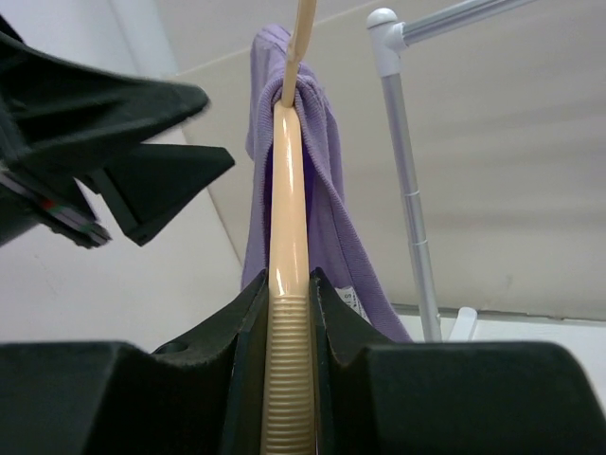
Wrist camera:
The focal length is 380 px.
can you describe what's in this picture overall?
a black gripper at the bottom is holding a tan hanger with a ribbed end, and a purple piece of cloth is draped on it. another black gripper-like part reaches in from the left. there's a white pipe frame on the right and pale walls behind.
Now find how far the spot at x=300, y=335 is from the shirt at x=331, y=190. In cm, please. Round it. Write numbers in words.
ten centimetres
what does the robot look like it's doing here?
it seems to be handling a piece of clothing on a hanger.
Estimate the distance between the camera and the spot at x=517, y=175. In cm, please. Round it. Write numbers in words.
fifty-nine centimetres
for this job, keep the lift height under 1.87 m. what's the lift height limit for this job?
the lift height has to stay under 1.87 m.
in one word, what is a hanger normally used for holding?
clothes
